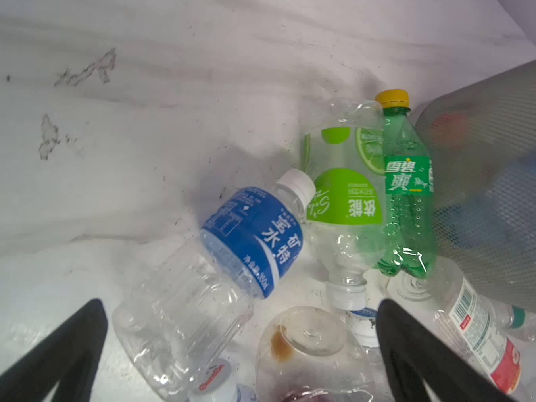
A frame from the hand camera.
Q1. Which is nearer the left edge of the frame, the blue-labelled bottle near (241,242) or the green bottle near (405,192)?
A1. the blue-labelled bottle

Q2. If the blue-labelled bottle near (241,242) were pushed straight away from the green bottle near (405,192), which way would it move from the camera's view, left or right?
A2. left

